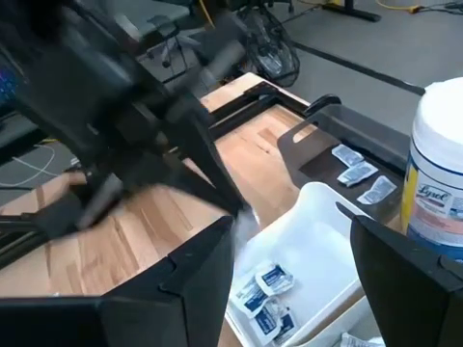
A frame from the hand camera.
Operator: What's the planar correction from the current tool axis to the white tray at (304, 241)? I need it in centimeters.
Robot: You'd move 4.0 cm to the right and 19.2 cm down.
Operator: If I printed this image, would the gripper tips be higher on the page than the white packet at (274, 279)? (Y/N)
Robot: Y.
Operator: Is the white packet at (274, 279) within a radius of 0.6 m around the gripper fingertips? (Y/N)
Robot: Y.
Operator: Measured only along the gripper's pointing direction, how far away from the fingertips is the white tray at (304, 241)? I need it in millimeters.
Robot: That'd be 288 mm.
